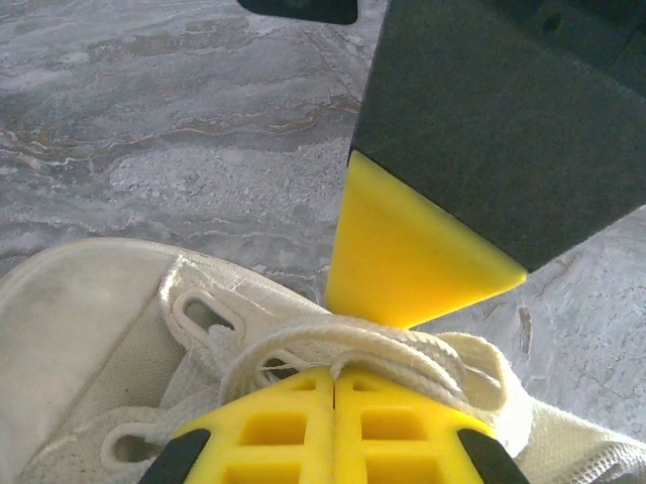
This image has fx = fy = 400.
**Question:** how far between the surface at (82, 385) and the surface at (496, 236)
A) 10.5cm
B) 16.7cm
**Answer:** A

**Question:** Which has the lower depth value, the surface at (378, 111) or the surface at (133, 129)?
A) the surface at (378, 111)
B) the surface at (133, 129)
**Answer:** A

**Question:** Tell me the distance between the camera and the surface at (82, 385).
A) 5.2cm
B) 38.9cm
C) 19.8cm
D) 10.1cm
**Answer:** D

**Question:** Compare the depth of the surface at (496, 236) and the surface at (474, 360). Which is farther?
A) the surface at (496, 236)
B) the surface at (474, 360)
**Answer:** B

